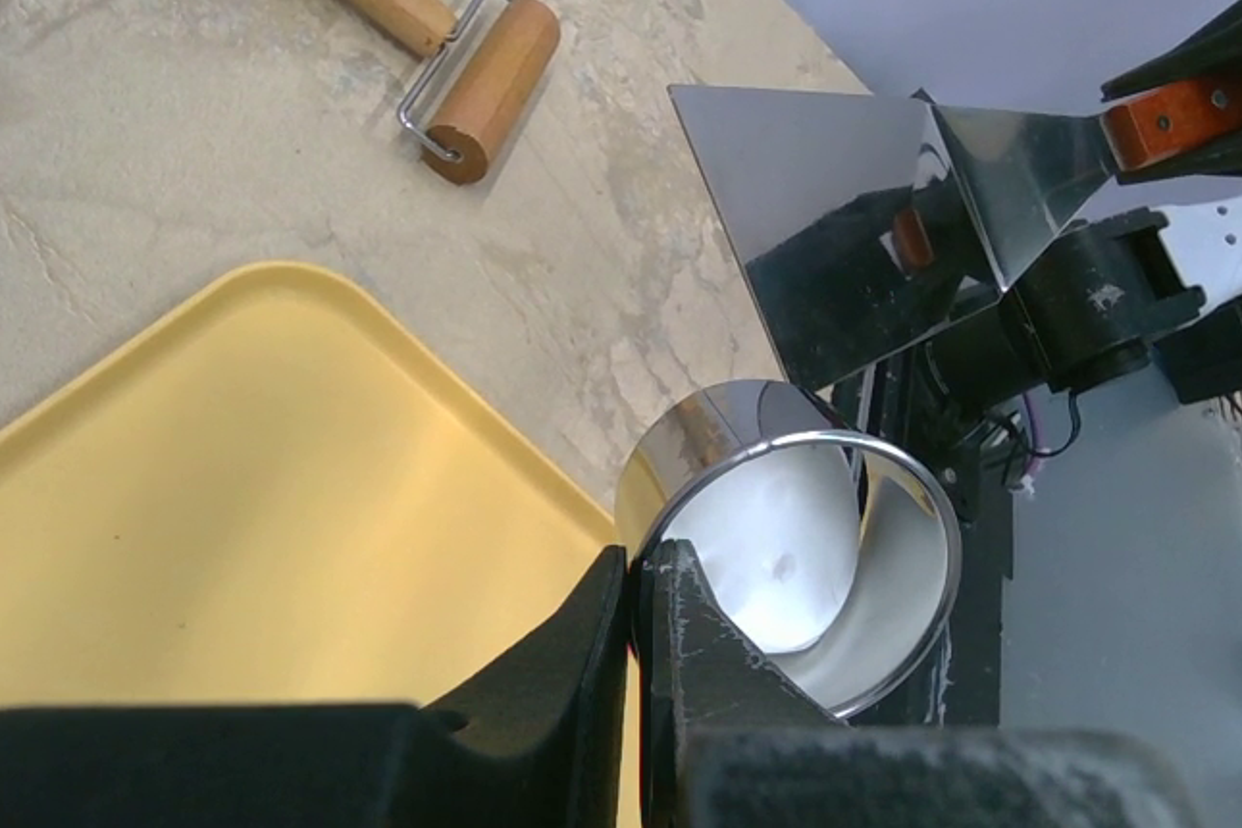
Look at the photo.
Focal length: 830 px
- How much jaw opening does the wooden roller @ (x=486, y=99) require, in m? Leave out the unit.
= 0.029
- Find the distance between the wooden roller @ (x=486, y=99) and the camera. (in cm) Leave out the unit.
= 34.3
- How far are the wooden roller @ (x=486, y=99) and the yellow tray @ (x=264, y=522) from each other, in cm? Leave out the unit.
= 19.3
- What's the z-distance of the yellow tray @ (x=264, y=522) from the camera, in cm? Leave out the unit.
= 25.3
